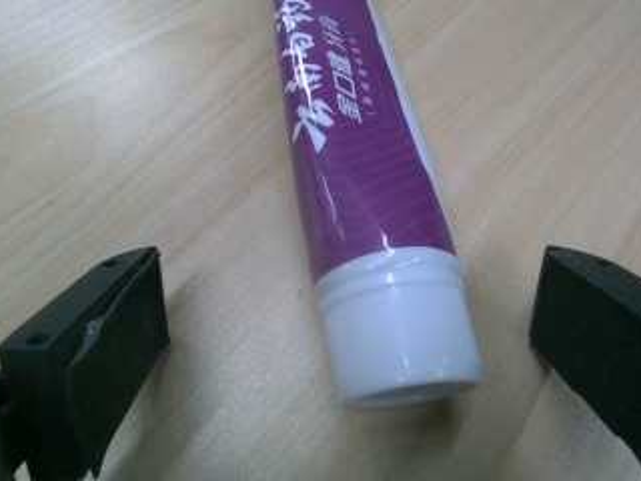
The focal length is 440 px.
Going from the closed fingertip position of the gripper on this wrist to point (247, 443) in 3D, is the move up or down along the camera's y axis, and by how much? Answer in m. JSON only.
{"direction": "down", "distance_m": 0.039}

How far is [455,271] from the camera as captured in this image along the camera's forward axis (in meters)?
0.092

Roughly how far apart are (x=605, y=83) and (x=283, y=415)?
0.483 ft

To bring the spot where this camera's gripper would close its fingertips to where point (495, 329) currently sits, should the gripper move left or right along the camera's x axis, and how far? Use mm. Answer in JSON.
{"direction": "right", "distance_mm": 38}

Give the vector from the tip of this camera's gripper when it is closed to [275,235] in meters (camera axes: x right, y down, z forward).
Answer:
(-0.018, -0.009, 0.007)

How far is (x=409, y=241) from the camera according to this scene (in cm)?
9.0

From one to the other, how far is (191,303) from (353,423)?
1.96 inches

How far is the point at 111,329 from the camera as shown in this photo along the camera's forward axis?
0.069 m

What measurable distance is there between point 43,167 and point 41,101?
0.028 m

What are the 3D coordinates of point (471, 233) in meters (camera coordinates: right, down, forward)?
(0.042, -0.002, 0.122)

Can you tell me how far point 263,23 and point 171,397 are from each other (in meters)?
0.130

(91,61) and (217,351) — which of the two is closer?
(217,351)

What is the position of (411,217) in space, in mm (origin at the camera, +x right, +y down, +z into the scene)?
(19, -5, 92)

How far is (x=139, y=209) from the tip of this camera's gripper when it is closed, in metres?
0.060

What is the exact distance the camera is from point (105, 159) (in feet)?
0.418

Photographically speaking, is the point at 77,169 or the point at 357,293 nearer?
the point at 357,293

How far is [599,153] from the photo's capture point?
0.134m

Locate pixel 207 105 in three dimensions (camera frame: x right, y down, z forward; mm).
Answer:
(-36, -43, 139)

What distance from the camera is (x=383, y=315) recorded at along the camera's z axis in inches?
3.37

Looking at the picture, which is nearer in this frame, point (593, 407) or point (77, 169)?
point (593, 407)

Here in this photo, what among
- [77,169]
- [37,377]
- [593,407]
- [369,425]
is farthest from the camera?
[77,169]

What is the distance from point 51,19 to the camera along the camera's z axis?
156mm

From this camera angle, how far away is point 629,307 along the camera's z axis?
68mm

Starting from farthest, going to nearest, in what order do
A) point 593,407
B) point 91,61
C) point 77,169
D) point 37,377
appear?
point 91,61, point 77,169, point 593,407, point 37,377

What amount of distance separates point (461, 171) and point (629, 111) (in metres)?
0.062

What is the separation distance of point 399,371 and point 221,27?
13.5 cm

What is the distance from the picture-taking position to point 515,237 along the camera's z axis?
0.402 feet
